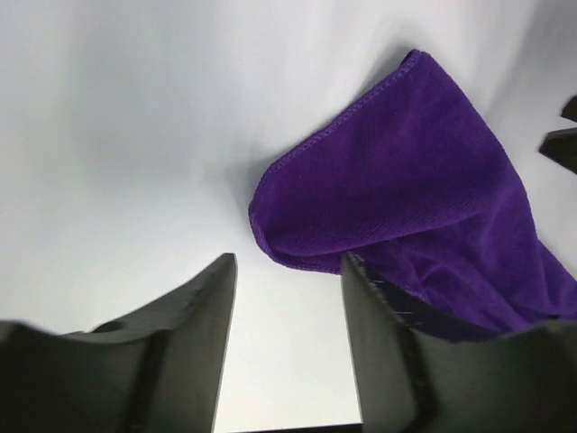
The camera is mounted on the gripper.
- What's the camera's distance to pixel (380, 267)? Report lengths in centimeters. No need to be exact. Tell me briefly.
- Somewhere near 23 centimetres.
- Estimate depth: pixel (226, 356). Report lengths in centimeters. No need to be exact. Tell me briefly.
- Close to 22 centimetres.
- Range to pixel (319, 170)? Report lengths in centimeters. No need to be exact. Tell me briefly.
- Estimated at 20 centimetres.
